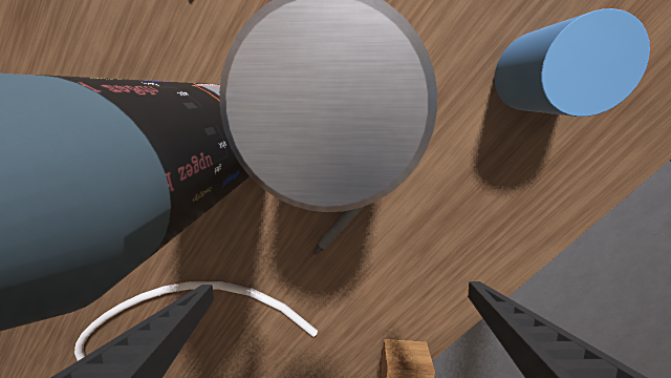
What distance separates the can at pixel (328,101) from the bottle at pixel (100,183) in centimeters? No need to be exact.
Answer: approx. 7 centimeters
Is the block at pixel (406,359) at a shallower depth than the spot at pixel (73,138)?
Answer: no
What's the depth to the spot at pixel (72,36) in centimeters? No need to be exact.
Answer: approx. 20 centimeters
I'd like to know the distance between the cylinder at pixel (575,64) and the spot at pixel (73,138). Give it in centimeters. No need to be exact.
Answer: approx. 19 centimeters
